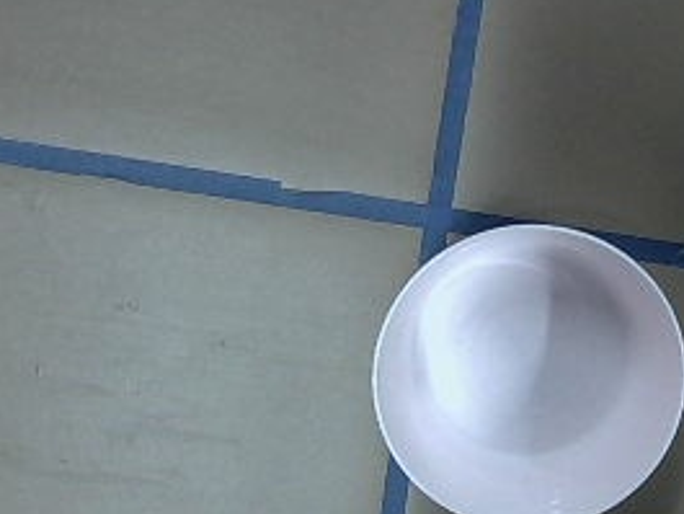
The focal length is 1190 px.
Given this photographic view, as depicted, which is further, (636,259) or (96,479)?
(96,479)

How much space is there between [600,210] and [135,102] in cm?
18.9

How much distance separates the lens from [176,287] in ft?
1.64

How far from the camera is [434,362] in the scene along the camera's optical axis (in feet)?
1.61

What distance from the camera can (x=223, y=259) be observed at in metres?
0.50

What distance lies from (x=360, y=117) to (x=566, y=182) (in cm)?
8.6

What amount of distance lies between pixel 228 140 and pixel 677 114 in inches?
7.06

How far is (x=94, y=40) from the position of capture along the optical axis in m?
0.49

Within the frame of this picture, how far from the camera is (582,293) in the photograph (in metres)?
0.48

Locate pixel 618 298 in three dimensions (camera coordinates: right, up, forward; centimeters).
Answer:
(11.0, -1.6, 46.7)

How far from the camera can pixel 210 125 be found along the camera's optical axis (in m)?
0.49

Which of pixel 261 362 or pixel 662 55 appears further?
pixel 261 362

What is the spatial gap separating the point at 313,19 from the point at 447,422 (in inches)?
6.70

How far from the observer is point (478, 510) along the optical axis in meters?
0.46

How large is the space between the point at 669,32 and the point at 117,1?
215 millimetres

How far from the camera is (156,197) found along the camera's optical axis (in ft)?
1.62

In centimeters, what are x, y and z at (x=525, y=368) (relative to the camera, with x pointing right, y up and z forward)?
(7.5, -4.6, 48.7)

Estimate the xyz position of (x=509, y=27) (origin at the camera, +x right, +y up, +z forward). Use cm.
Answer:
(6.6, 9.0, 47.0)

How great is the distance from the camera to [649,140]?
0.47 m

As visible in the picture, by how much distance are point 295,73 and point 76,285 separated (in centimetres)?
12.4
